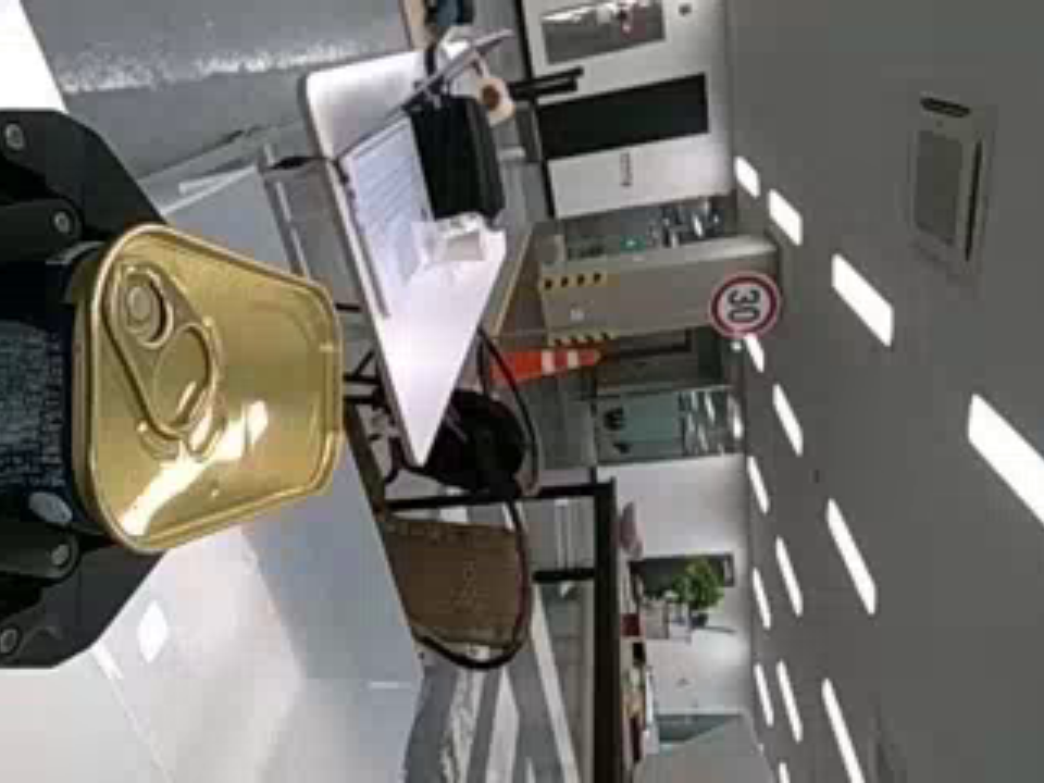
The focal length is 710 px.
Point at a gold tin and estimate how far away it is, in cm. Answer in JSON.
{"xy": [203, 334], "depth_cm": 14.4}
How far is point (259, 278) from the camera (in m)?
0.161
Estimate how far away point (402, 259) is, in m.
1.163
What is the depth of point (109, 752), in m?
0.307
